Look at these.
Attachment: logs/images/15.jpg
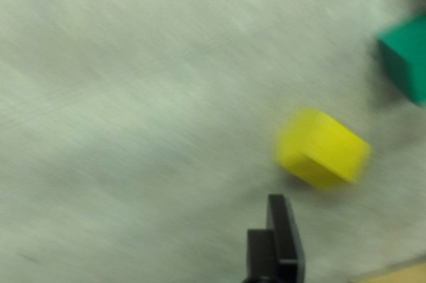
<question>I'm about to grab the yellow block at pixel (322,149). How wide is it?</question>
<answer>Approx. 56 mm</answer>
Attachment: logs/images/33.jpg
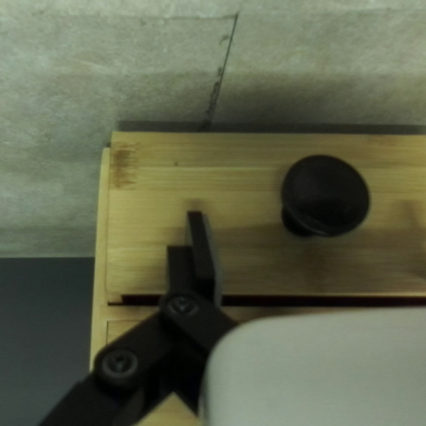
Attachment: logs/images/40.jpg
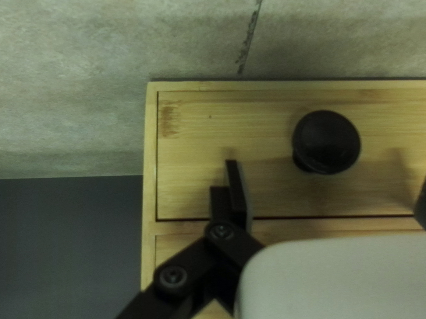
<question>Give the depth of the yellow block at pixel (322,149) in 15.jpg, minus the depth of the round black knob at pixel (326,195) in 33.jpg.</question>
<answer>89 mm</answer>
